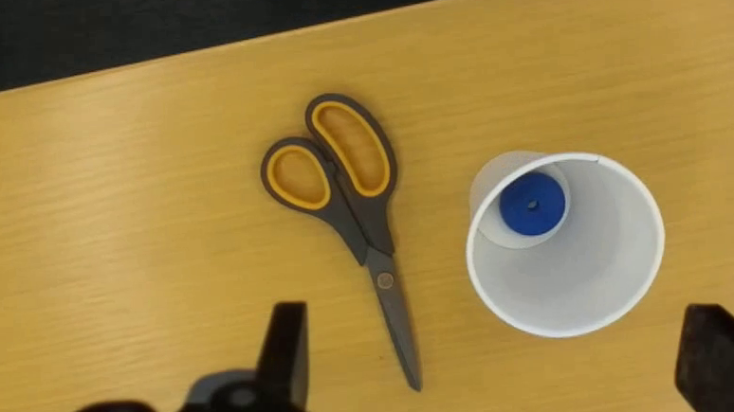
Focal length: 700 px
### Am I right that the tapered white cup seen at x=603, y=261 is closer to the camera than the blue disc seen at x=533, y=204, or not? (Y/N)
Y

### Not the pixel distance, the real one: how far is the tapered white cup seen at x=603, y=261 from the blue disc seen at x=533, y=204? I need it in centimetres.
My estimate is 7.1 centimetres.

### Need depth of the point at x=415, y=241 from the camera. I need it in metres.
Roughly 0.432 metres.

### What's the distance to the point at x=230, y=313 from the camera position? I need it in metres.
Around 0.443 metres.

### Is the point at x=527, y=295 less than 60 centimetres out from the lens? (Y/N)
Y

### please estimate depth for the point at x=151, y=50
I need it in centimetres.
127.8 centimetres, roughly.

